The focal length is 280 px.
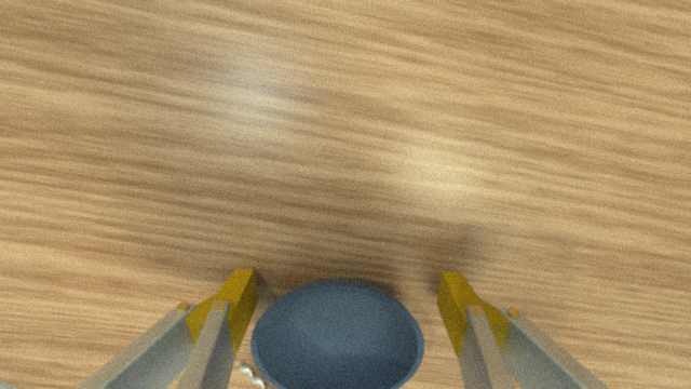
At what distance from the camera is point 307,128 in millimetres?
114

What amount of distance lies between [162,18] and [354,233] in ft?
0.367

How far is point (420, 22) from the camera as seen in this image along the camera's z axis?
99mm

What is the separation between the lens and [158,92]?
109mm

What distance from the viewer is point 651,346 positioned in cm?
16.7

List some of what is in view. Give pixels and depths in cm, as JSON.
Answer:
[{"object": "bowl", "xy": [337, 338], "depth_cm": 15.9}]

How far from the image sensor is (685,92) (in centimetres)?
10.8

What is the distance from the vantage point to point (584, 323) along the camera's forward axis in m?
0.159

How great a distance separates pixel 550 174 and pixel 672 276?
0.319 feet

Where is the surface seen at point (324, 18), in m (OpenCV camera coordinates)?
(-0.007, -0.062, 0.099)

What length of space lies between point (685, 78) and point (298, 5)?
146mm

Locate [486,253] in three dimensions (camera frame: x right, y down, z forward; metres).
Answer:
(0.070, 0.029, 0.140)

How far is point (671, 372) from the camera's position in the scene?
0.580 ft

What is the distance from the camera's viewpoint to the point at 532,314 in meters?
0.157

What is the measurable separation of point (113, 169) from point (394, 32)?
0.128 meters
